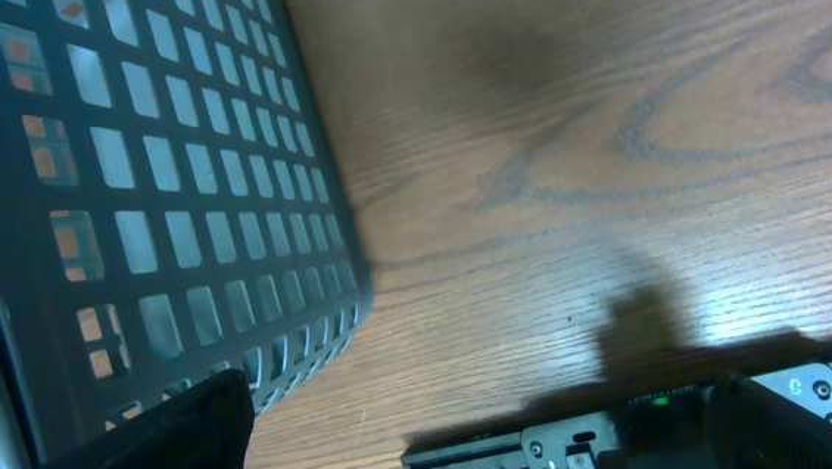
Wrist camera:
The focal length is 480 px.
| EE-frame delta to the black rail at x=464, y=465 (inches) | 0.3 to the left, 9.7 down and 6.8 forward |
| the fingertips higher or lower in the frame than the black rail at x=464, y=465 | higher |
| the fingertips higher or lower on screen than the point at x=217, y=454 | higher |
